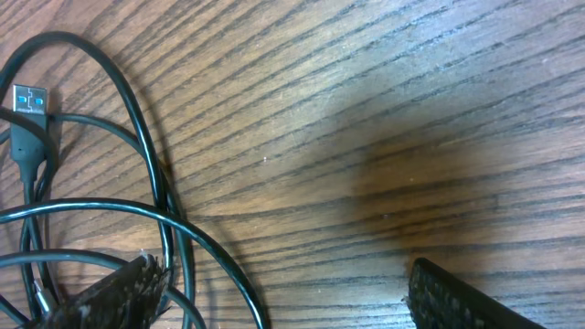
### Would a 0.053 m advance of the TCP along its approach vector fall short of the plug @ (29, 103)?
Yep.

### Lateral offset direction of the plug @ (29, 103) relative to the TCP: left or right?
Left.

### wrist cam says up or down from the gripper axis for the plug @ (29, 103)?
Up.

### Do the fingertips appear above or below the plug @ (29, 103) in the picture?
Below.

